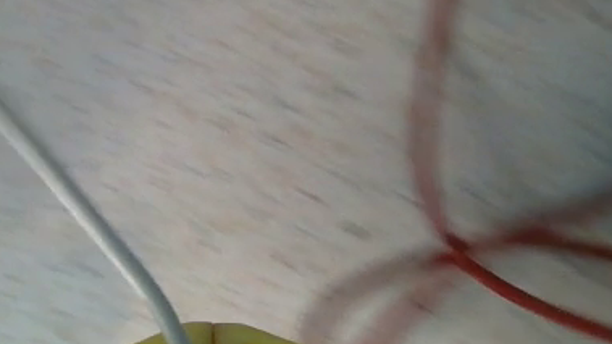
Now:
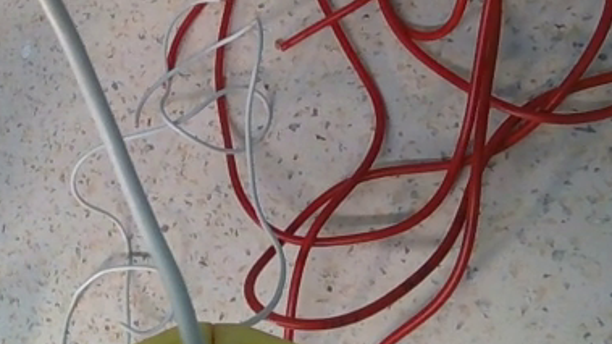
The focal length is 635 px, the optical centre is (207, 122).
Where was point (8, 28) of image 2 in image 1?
out of view
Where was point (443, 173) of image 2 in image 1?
out of view
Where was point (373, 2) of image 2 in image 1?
out of view
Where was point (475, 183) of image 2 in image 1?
out of view
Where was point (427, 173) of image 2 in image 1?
out of view
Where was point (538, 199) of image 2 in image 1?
out of view
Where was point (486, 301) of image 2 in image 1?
out of view
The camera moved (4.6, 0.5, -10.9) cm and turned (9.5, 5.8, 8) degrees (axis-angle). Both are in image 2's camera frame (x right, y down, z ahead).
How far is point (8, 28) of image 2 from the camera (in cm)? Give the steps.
Same point in image 1: out of view, so can't triangulate
Depth by eye ≈ 35.6 cm
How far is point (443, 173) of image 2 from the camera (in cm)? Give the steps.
Same point in image 1: out of view, so can't triangulate
Depth by eye ≈ 20.9 cm
